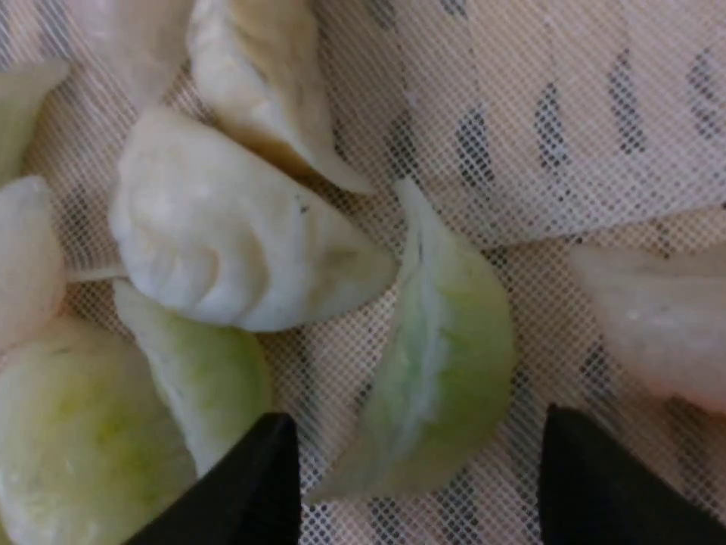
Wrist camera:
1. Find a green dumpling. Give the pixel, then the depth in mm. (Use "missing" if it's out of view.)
<439, 356>, 103 mm
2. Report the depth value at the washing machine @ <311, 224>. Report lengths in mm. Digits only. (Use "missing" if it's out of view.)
missing
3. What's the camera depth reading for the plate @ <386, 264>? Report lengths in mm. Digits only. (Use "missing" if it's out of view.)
missing
